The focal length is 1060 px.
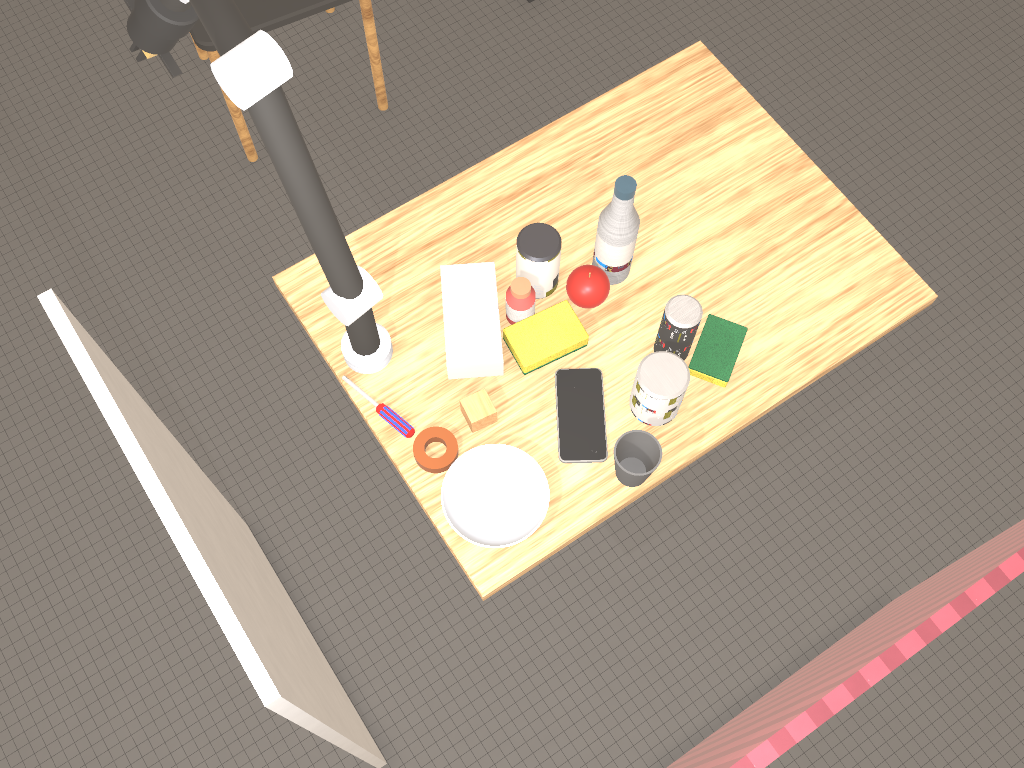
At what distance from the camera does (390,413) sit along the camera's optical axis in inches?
60.87

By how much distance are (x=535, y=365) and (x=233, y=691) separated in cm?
118.4

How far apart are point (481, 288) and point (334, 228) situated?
0.34 metres

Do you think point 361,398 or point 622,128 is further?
point 622,128

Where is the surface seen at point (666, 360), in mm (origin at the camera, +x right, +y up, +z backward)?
(215, 33, -1480)

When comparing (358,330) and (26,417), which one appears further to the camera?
(26,417)

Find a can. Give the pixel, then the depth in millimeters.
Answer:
[679,325], 1477 millimeters

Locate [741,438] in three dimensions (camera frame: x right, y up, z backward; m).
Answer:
(0.547, -0.130, -2.529)

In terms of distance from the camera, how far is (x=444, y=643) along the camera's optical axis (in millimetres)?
2337

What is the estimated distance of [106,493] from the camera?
2.47 meters

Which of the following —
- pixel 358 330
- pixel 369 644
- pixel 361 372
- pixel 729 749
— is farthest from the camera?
pixel 369 644

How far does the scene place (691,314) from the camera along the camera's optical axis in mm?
1481

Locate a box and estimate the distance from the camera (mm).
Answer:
(471,320), 1572 mm

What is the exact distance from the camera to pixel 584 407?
5.122 ft

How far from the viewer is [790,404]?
2.56 metres

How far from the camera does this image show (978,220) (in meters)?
2.77

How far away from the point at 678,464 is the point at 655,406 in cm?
10.6

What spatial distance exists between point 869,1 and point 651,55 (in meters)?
0.67

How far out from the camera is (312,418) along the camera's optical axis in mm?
2545
